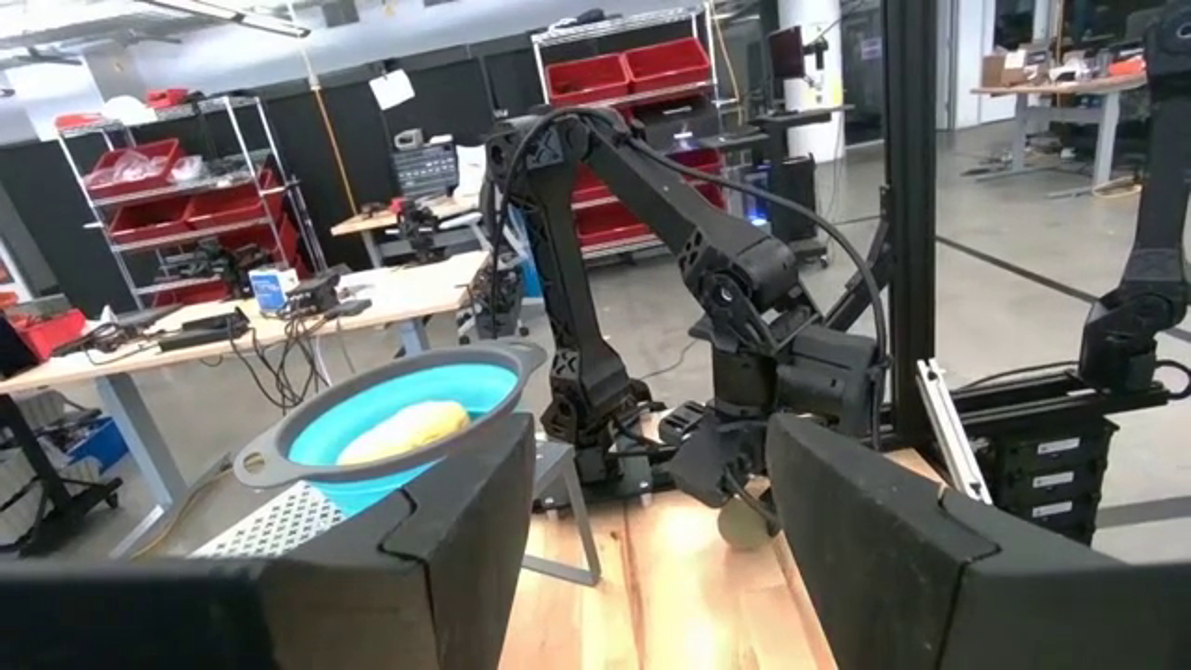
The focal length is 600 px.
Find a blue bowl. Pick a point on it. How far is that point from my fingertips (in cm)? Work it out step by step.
Where the fingertips would meet: at (656, 445), depth ~ 11.0 cm
Blue bowl: at (481, 386), depth ~ 55.0 cm
Ahead = object depth - fingertip depth = 55.0 - 11.0 = 44.0 cm
Right of the fingertips ~ -11.9 cm
Down from the fingertips ~ 2.3 cm
Distance = sqrt(ahead**2 + right**2 + down**2) = sqrt(44.0**2 + (-11.9)**2 + 2.3**2) = 45.6 cm
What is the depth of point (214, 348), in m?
1.866
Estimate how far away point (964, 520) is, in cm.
6.6
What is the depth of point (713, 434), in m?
0.511
